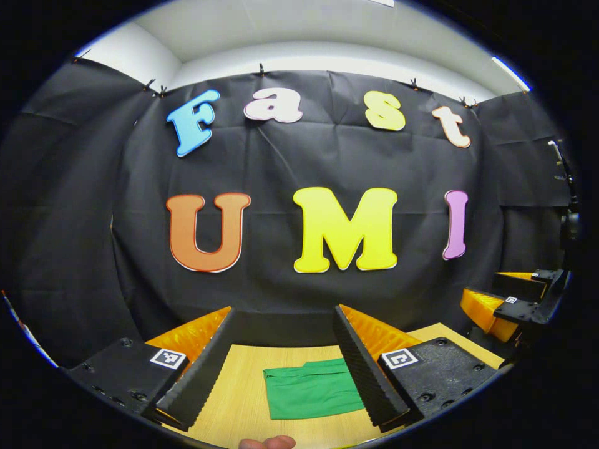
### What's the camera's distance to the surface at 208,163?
63.0cm

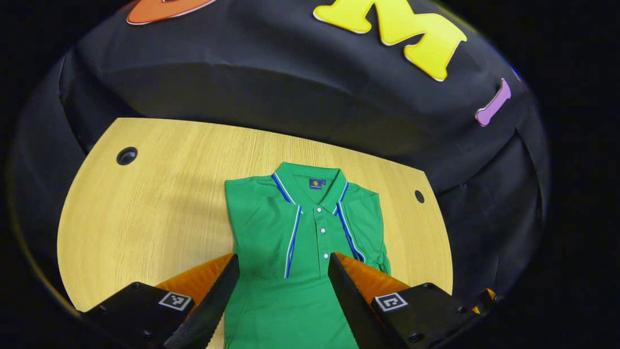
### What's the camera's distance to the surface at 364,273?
10.7cm

